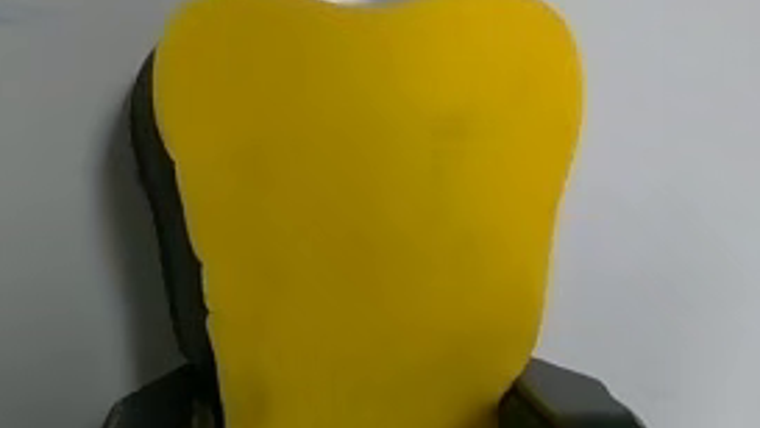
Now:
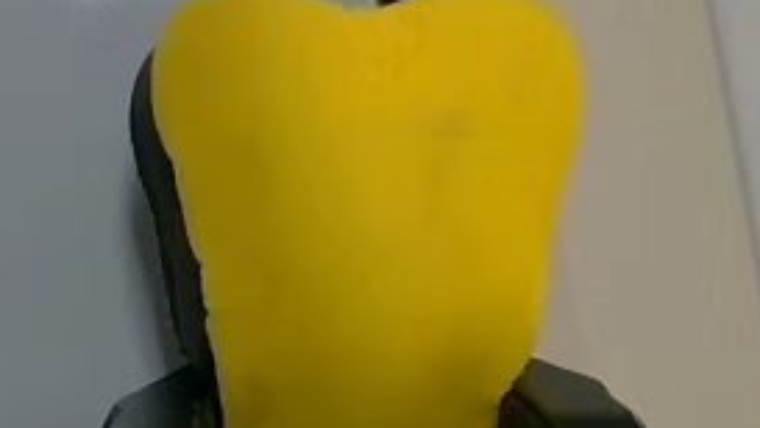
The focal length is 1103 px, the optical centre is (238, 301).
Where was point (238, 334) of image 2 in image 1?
moved
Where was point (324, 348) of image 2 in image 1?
moved
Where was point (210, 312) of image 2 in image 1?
on the gripper
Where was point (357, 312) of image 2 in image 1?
moved
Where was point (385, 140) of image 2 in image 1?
moved
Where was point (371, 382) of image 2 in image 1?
moved
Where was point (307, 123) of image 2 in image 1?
moved
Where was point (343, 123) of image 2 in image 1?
moved
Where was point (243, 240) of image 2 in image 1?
moved
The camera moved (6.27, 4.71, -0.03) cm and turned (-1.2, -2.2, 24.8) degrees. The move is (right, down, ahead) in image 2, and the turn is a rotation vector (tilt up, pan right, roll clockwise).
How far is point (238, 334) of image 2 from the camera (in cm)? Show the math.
Same point in image 1: it moved, so can't triangulate
Depth by eye ≈ 8.6 cm
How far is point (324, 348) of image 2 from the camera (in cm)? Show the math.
Same point in image 1: it moved, so can't triangulate
Depth by eye ≈ 8.5 cm
